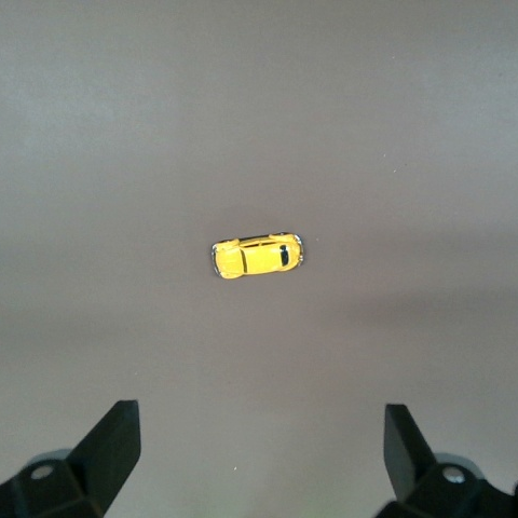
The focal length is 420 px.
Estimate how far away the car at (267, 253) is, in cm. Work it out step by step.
True span ≈ 11.1 cm
Edge pixels: (214, 262), (302, 248)
Apparent span = √((302 − 214)² + (262 − 248)²) = 89 px
Depth = focal length × true span / apparent span = 420 × 11.1 / 89 = 52.4 cm
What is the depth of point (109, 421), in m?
0.132
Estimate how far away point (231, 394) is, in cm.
58.5
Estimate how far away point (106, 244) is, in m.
0.528
